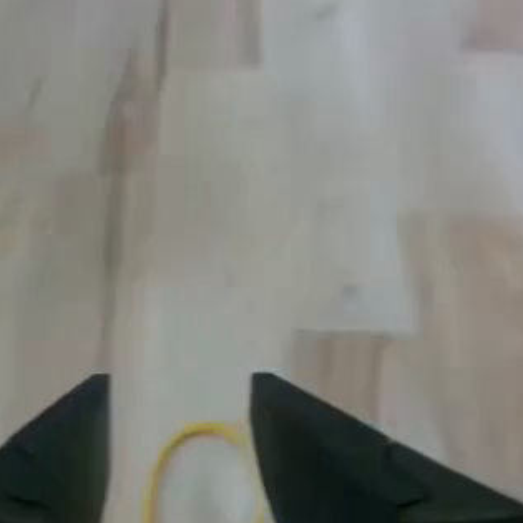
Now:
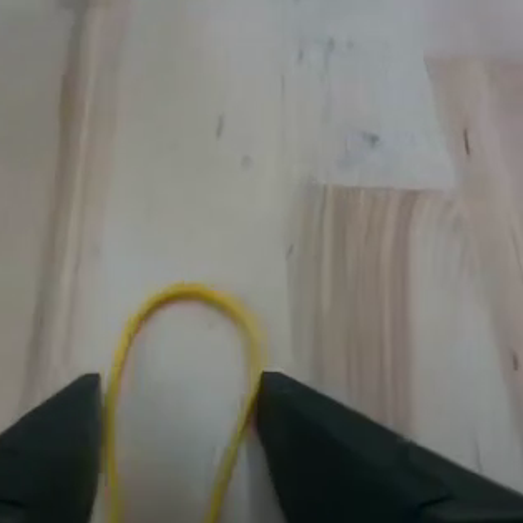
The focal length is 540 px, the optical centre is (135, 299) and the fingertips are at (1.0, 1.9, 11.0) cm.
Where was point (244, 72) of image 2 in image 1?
[253, 233]
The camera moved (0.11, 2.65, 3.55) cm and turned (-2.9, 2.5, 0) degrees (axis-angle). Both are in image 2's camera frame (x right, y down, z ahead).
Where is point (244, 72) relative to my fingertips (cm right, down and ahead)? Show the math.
Same point in image 1: (253, 233)
Lens distortion: small
With the camera's turn undone = (253, 233) rotated by (2.9, -2.5, 0) degrees = (229, 206)
Parallax in y = 206 - 72 = 134 px
Pixels from centre = 206 - 299 = -93 px
Depth = (focal length × move down - pixels from centre × move ahead) / parallax = (540 × 2.65 - (-93) × 3.55) / 134 = (1431 - (-330.15)) / 134 = 1761.15 / 134 = 13.1 cm
Right of the camera = (x - centre x) × depth / focal length = (244 - 135) × 13.1 / 540 = 2.6 cm
Down from the camera = (y - centre y) × depth / focal length = (72 - 299) × 13.1 / 540 = -5.5 cm
From the fingertips = (right, down, depth) - fingertips = (2.6, -5.5, 13.1) - (1.0, 1.9, 11.0) = (1.6, -7.4, 2.1) cm
Between the fingers? no
